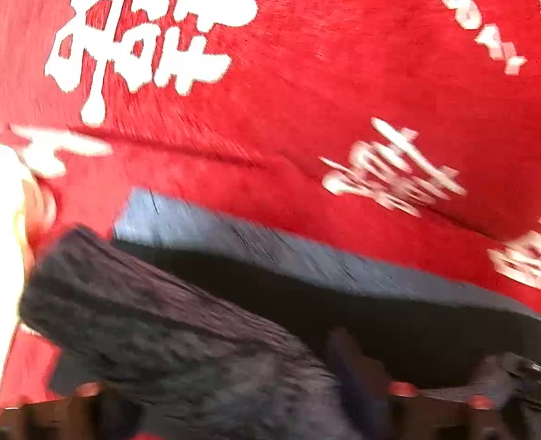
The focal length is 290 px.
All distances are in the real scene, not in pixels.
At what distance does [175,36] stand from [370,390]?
10.01 inches

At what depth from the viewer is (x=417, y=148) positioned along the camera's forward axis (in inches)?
10.45

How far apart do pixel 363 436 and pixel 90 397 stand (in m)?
0.082

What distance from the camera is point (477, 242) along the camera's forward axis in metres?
0.357

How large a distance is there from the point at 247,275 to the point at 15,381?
0.749 feet

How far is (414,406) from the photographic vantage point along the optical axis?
0.061 m

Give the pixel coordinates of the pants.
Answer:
(198, 358)

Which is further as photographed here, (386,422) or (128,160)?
(128,160)

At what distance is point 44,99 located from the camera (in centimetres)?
20.9

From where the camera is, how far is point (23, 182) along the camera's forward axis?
7.58 inches

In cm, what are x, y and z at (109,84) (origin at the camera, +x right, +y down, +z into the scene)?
(-14.1, -12.9, 20.9)

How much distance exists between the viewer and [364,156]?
0.944 ft

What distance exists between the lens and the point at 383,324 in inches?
9.44

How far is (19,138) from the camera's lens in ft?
0.774

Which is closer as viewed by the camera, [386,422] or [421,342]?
[386,422]

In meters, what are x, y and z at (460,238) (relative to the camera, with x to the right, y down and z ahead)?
(0.278, 0.017, 0.351)

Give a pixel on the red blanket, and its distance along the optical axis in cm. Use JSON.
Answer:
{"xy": [291, 80], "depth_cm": 22.7}

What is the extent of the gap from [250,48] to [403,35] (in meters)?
0.131
